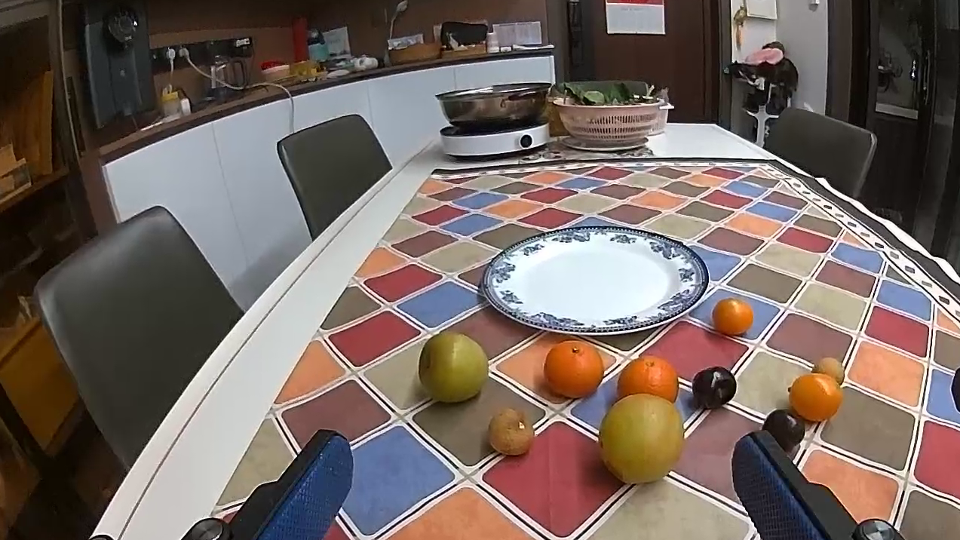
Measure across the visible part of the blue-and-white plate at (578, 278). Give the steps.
Physical span ≈ 21.4 cm
Edge pixels: (482, 280), (708, 280)
Span in the image = 708 − 482 = 226 px
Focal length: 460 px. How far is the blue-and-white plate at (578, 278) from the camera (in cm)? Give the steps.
Distance = focal length × physical span / span in the image = 460 × 21.4 / 226 = 43.6 cm
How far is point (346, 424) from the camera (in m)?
0.297
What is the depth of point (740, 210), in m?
0.606
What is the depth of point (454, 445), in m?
0.278
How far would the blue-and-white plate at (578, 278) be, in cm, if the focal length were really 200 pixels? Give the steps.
Distance = focal length × physical span / span in the image = 200 × 21.4 / 226 = 18.9 cm
